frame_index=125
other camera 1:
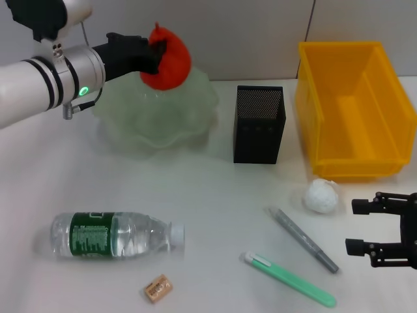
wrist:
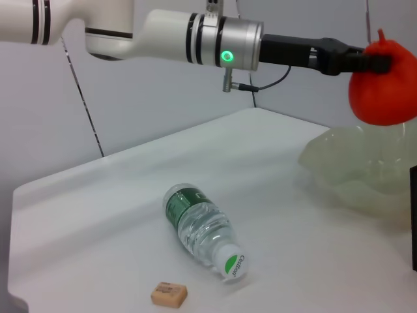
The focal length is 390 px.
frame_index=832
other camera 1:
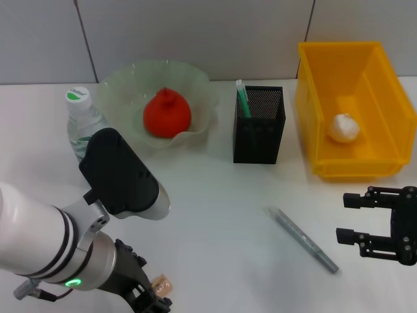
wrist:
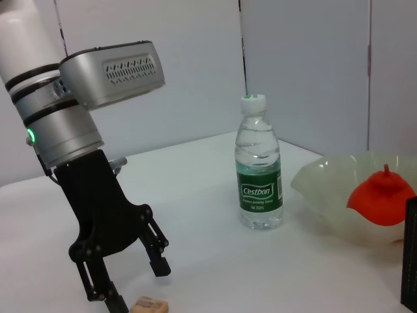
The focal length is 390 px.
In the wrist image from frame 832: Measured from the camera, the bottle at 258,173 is 505 mm away.
